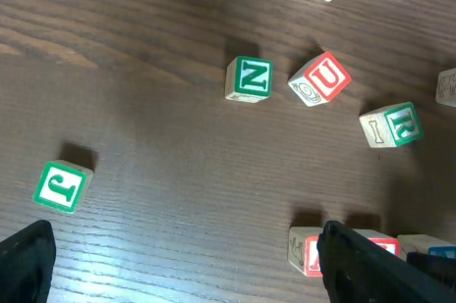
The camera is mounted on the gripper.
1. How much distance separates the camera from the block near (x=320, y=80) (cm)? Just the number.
25.0
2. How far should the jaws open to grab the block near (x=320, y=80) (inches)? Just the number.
1.5
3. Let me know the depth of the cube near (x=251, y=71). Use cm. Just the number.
24.4
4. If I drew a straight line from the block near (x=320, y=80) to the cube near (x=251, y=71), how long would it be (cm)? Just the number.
5.7
